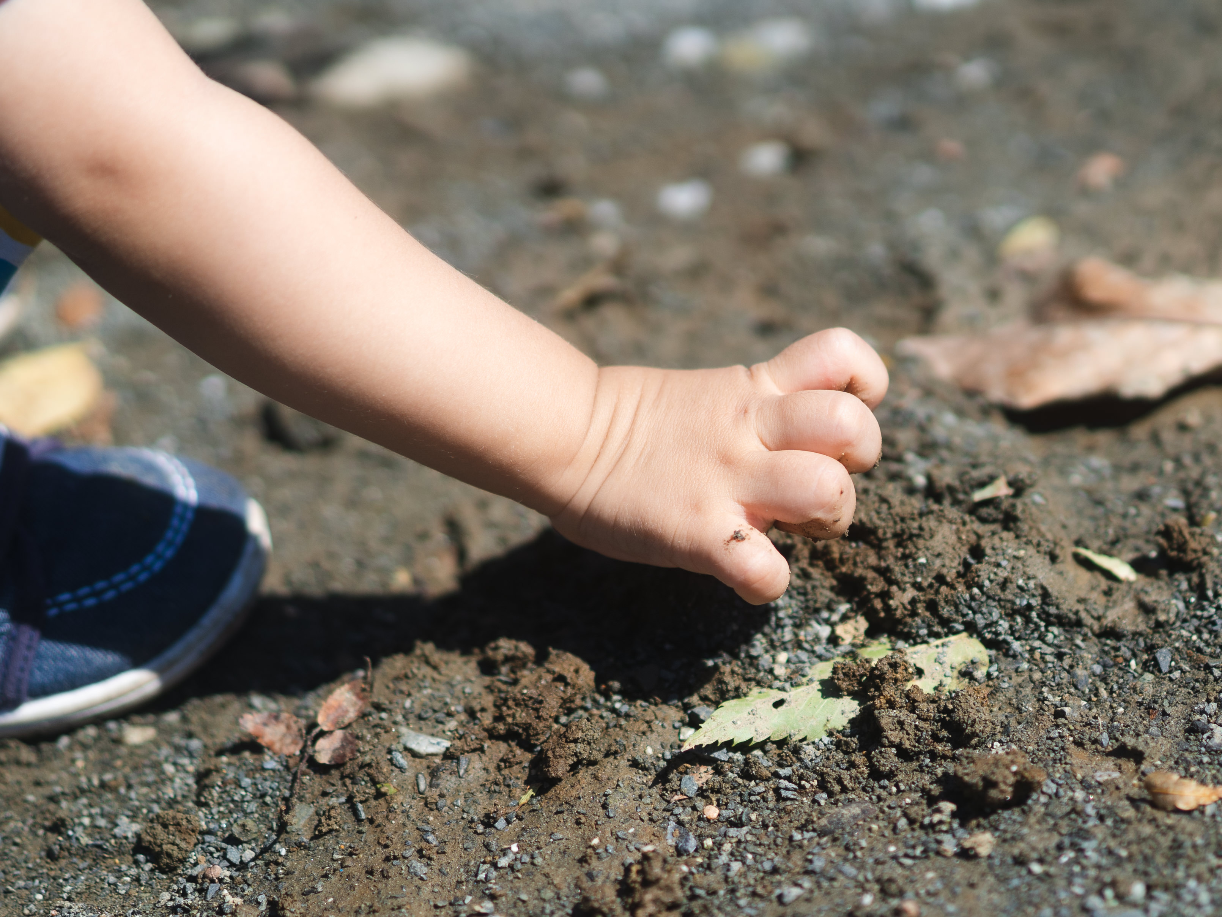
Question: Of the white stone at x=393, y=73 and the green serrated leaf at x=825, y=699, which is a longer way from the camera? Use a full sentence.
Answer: Between the white stone at x=393, y=73 and the green serrated leaf at x=825, y=699, the more distant from the lens is the white stone.

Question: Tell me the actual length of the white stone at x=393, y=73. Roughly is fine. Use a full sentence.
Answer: Measured along its longest side, the white stone at x=393, y=73 is about 0.06 metres.

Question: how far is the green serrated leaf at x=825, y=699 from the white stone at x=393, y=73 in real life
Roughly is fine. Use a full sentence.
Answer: Measured in 3D, the distance from the white stone at x=393, y=73 to the green serrated leaf at x=825, y=699 is 0.33 metres.

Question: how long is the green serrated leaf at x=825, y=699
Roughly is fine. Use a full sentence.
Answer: The actual length of the green serrated leaf at x=825, y=699 is close to 0.06 metres.

